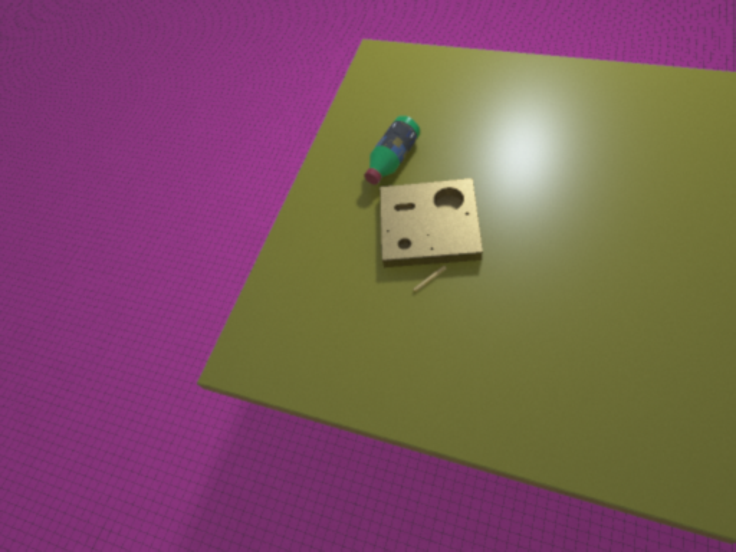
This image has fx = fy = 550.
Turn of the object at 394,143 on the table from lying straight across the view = 59°
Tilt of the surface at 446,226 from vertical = 90°
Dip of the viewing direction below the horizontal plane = 58°
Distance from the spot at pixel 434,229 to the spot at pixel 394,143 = 19 centimetres
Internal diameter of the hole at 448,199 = 5 centimetres
